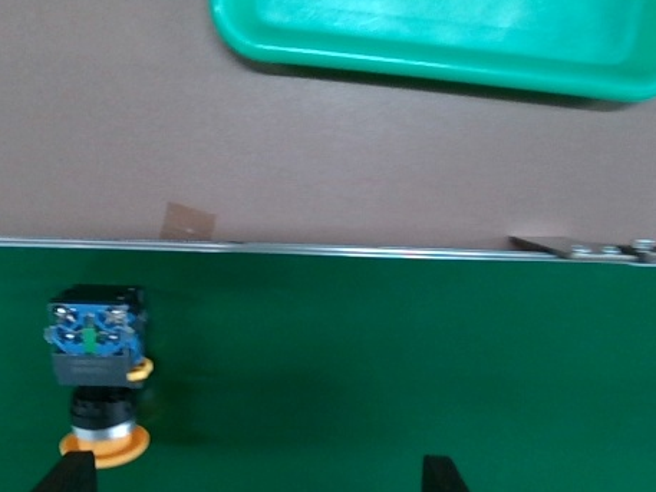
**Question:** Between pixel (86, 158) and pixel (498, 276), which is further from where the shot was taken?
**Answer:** pixel (86, 158)

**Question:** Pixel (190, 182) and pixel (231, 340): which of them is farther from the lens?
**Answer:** pixel (190, 182)

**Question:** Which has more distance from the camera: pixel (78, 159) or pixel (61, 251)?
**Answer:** pixel (78, 159)

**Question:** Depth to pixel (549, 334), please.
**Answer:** 27.2 cm

